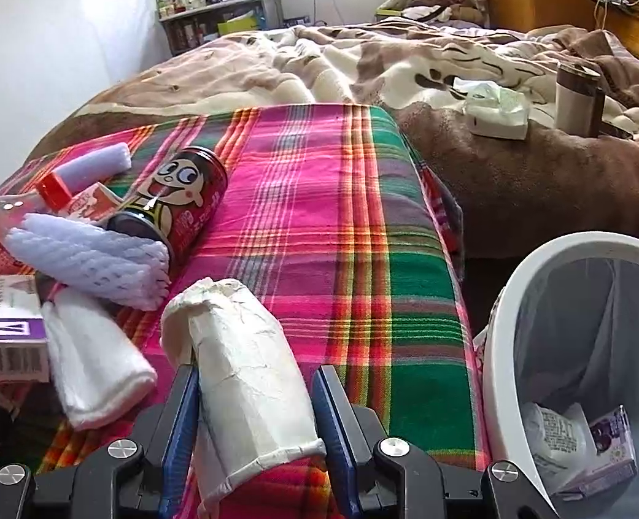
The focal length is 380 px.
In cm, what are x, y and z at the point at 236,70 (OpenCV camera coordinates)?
(-19.6, -49.5, 88.0)

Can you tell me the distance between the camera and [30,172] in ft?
1.38

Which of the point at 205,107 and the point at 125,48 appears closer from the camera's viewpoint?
the point at 205,107

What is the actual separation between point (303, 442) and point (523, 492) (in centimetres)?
5.6

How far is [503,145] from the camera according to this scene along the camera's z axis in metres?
0.49

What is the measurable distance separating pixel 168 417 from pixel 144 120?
2.192 ft

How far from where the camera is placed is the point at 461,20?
1.88 metres

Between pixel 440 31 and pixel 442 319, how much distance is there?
1551 mm

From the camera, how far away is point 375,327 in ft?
0.59

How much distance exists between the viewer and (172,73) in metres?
0.83

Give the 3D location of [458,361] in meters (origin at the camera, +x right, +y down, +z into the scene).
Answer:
(0.065, 0.045, 0.161)

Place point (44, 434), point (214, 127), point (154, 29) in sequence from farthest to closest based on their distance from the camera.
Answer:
point (154, 29) > point (214, 127) > point (44, 434)

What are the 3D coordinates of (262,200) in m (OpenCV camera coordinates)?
(-0.042, -0.044, 0.277)

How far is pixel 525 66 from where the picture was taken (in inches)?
25.61

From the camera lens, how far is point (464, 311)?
192mm

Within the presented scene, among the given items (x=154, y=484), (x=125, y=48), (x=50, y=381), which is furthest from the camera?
(x=125, y=48)

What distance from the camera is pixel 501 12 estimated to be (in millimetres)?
1764

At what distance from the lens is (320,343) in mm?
176

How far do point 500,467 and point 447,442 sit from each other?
6.8cm

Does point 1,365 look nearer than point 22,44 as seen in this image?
Yes

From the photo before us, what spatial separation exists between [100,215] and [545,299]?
30.7 cm

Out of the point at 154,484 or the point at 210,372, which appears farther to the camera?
the point at 210,372

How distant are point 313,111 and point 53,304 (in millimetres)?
334
